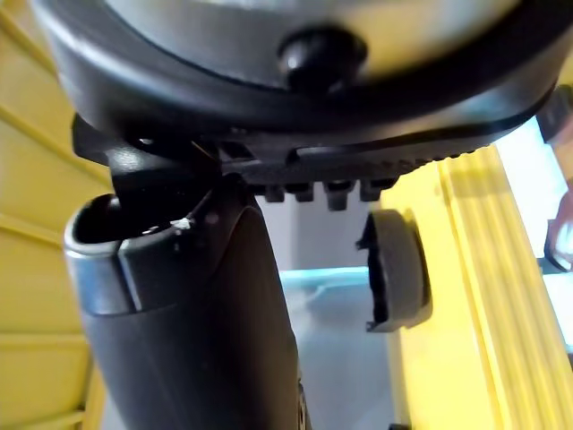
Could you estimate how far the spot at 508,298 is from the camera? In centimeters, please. About 15.7 centimeters
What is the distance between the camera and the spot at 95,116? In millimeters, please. About 65 millimeters
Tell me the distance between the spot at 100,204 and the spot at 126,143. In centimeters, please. About 1.6 centimeters
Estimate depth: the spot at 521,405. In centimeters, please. About 14.4 centimeters
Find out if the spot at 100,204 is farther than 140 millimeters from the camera No
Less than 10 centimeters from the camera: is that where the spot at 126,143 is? Yes
